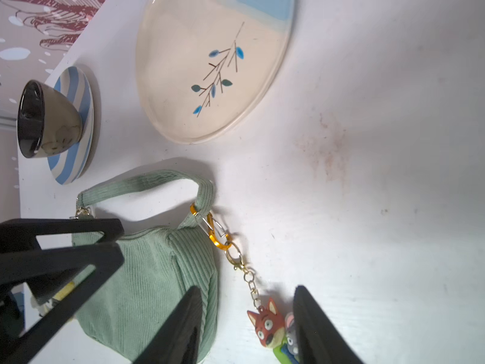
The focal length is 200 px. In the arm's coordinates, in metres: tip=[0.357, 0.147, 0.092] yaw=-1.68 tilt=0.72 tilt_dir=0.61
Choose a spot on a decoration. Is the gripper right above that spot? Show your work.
Decoration: pixel (269, 328)
Going straight down, the gripper lands at: (299, 251)
Error right in the image ≈ -0.018 m
Error up in the image ≈ -0.052 m
Image right, in the arm's axes = (cos(yaw), sin(yaw)) = (cos(-1.68), sin(-1.68)) = (-0.109, -0.994)
Image up, in the arm's axes = (-sin(yaw), cos(yaw)) = (0.994, -0.109)
Move = error right × image right + error up × image up = -0.018 × (-0.109, -0.994) + (-0.052) × (0.994, -0.109) = (-0.050, 0.024) m
Goal = tip + move = (0.357, 0.147) + (-0.050, 0.024) = (0.307, 0.171) m
Length of the move = √((-0.050)² + 0.024²) = 0.055 m
Lined up (within 0.02 m)? 0.055 ≥ 0.02, so no
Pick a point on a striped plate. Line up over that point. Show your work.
Striped plate: pixel (86, 141)
Going straight down, the gripper lands at: (299, 251)
Error right in the image ≈ -0.359 m
Error up in the image ≈ 0.124 m
Image right, in the arm's axes = (cos(yaw), sin(yaw)) = (cos(-1.68), sin(-1.68)) = (-0.109, -0.994)
Image up, in the arm's axes = (-sin(yaw), cos(yaw)) = (0.994, -0.109)
Move = error right × image right + error up × image up = -0.359 × (-0.109, -0.994) + 0.124 × (0.994, -0.109) = (0.162, 0.343) m
Goal = tip + move = (0.357, 0.147) + (0.162, 0.343) = (0.519, 0.490) m
Length of the move = √(0.162² + 0.343²) = 0.379 m
Lined up before moving (within 0.02 m)? 0.379 ≥ 0.02, so no
